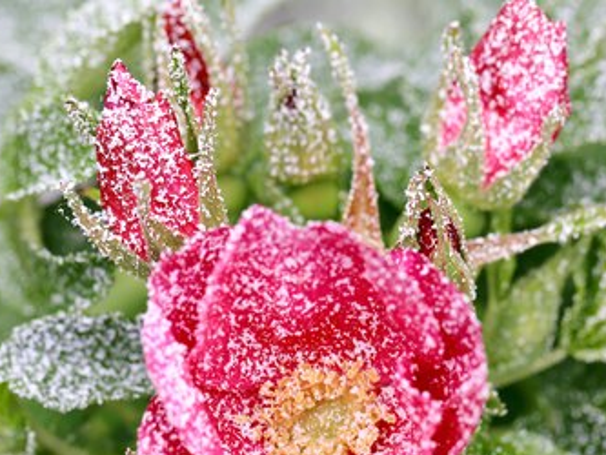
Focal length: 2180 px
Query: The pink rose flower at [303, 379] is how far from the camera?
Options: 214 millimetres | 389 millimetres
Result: 389 millimetres
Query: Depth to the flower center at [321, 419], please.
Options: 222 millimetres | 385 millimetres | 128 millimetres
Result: 385 millimetres
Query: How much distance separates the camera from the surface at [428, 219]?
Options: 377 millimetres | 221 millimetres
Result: 377 millimetres
